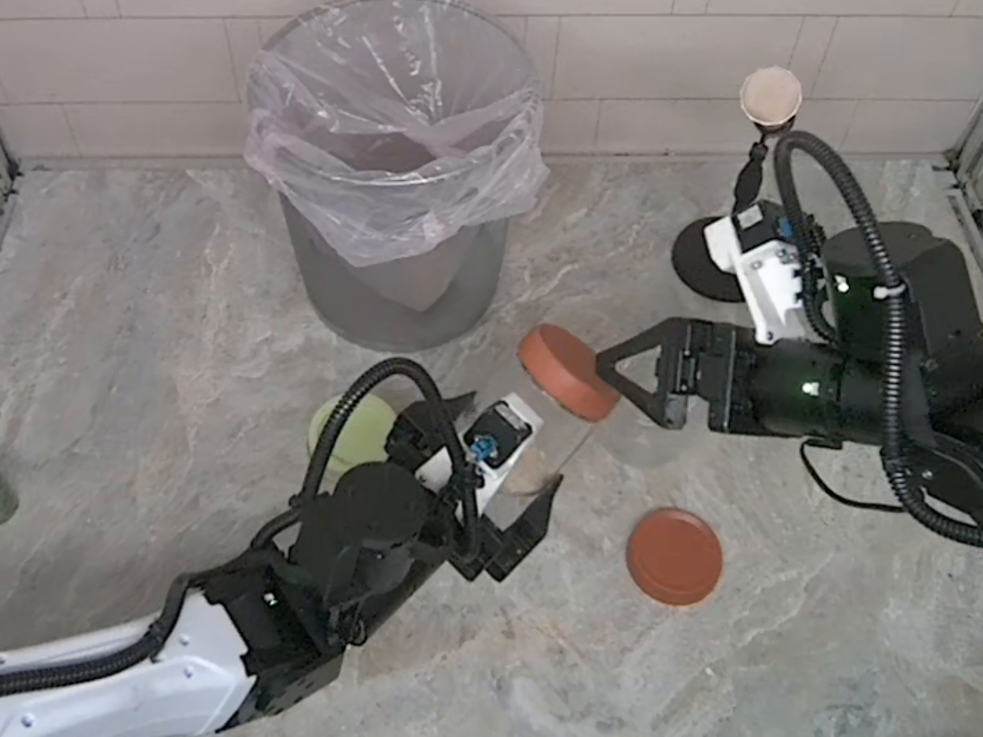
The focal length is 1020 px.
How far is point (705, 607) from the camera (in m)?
0.882
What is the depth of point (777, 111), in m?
0.854
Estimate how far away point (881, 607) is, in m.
0.884
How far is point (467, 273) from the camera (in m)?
1.092
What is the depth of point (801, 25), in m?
1.130
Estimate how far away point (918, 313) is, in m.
0.515
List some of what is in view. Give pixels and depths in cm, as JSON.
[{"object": "metal mesh waste bin", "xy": [340, 292], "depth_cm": 107.3}]
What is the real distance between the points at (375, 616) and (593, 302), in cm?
54.3
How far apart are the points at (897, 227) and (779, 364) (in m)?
0.107
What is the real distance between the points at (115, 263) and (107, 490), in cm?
27.9
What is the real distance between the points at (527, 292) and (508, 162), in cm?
27.0
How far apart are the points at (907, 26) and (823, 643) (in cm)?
66.4
